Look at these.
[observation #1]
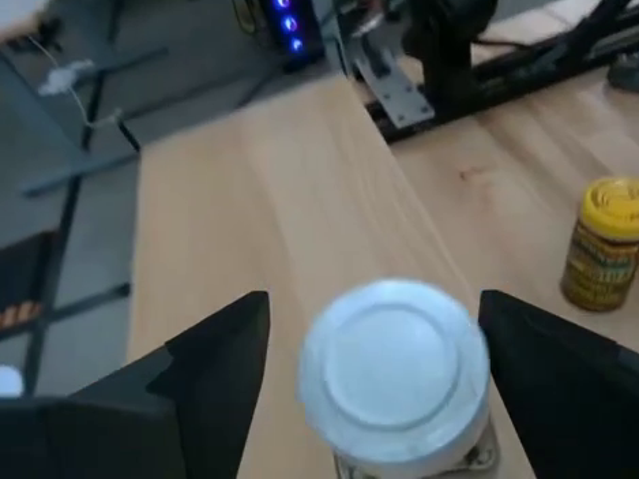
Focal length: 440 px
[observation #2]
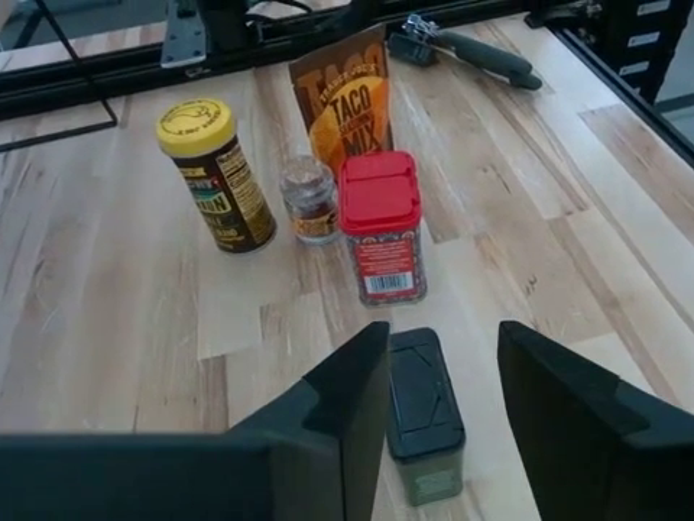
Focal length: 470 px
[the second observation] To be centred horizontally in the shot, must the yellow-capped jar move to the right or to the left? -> right
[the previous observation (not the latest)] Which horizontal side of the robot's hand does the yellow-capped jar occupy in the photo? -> right
